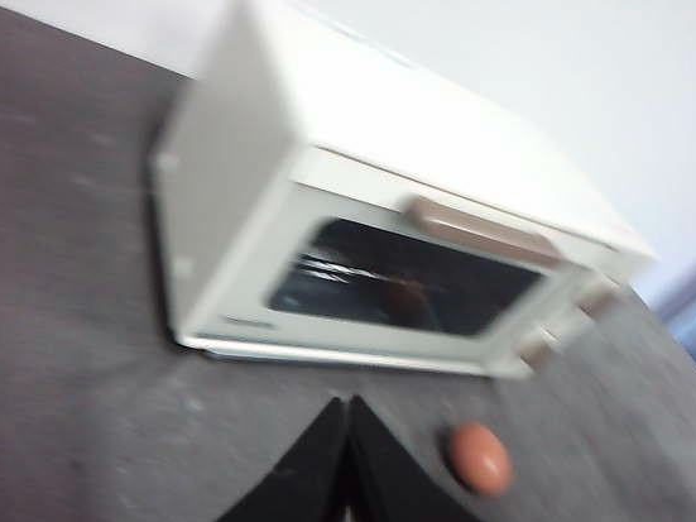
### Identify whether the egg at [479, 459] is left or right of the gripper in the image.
The egg at [479, 459]? right.

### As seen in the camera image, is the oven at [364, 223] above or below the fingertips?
In the camera image, the oven at [364, 223] is above the fingertips.

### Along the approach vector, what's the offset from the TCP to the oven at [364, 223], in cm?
Roughly 24 cm.

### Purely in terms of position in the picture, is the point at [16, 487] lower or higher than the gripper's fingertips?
The point at [16, 487] is lower in the picture.

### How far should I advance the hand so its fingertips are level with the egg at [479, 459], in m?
About 0.28 m, forward only.

